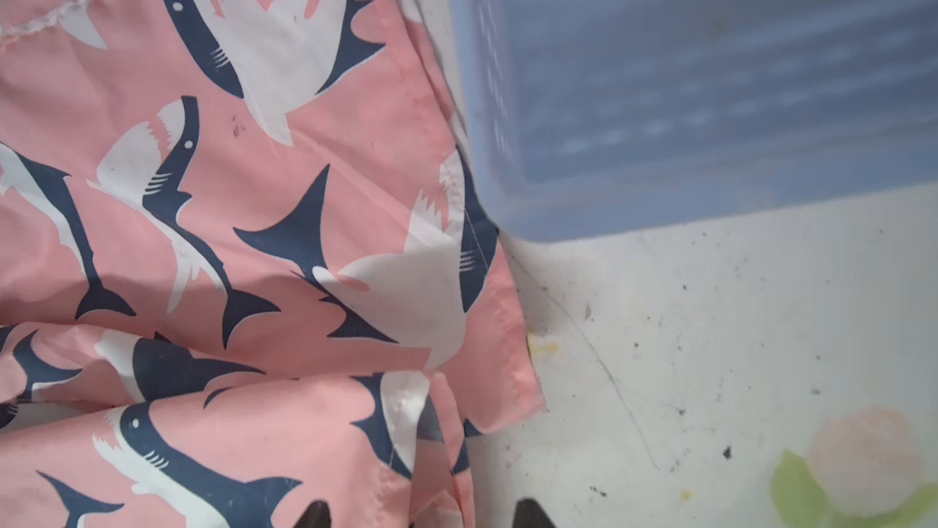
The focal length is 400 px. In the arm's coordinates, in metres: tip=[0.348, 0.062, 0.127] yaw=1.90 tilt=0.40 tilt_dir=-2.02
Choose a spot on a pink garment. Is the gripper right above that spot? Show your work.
Pink garment: at (194, 309)
Spot straight below the gripper: (483, 356)
Error right in the picture ≈ -0.178 m
Error up in the picture ≈ 0.012 m
Picture right, in the arm's axes = (cos(yaw), sin(yaw)) = (cos(1.90), sin(1.90)) = (-0.323, 0.946)
Picture up, in the arm's axes = (-sin(yaw), cos(yaw)) = (-0.946, -0.323)
Move = error right * picture right + error up * picture up = -0.178 * (-0.323, 0.946) + 0.012 * (-0.946, -0.323) = (0.046, -0.172) m
Goal = tip + move = (0.348, 0.062) + (0.046, -0.172) = (0.394, -0.110) m
Distance to move = sqrt(0.046^2 + (-0.172)^2) = 0.178 m
Lined up (within 0.02 m)? 0.178 >= 0.02, so no
